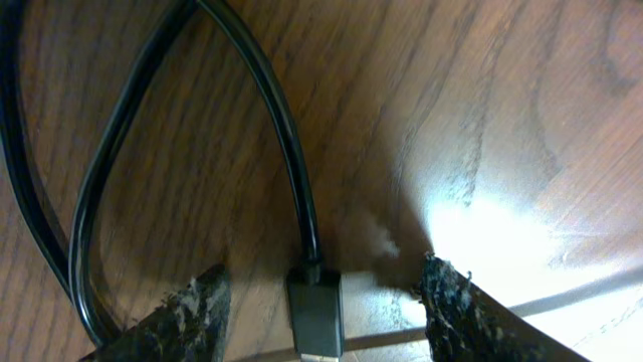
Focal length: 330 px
The camera depth at the surface at (x=54, y=243) is 9.2cm.
From the lens, the surface at (x=493, y=208) is about 8.8cm away.
Going straight from the surface at (x=493, y=208) to the surface at (x=213, y=83) covers 8.0cm.
From the viewpoint of this photo, the surface at (x=397, y=333) is 10.1cm away.
The surface at (x=28, y=251) appears at a camera distance of 9.4cm.
The direct distance between the surface at (x=397, y=333) and the surface at (x=28, y=251) works out to 11.3cm.
